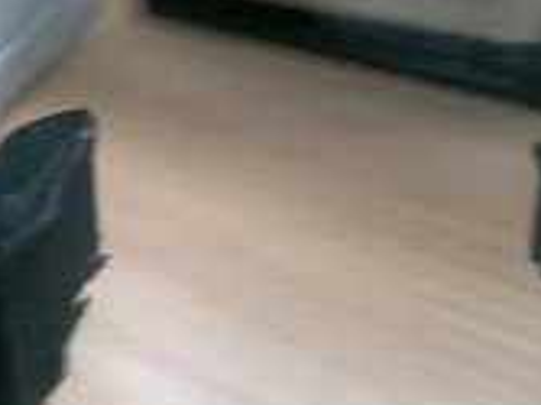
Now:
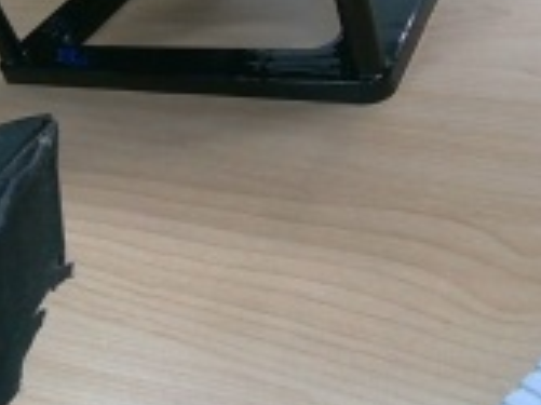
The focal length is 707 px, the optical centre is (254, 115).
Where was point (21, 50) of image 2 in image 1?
out of view
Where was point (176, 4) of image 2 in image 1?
out of view
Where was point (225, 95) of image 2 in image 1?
[405, 76]
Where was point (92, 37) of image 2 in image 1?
out of view
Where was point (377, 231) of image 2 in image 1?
out of view
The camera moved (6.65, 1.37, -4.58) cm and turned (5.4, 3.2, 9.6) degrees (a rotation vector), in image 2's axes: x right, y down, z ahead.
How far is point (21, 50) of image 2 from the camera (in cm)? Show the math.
Match in image 1: out of view, so can't triangulate
Depth by eye ~ 46.1 cm
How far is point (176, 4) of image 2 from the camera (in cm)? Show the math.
Match in image 1: out of view, so can't triangulate
Depth by eye ~ 48.5 cm
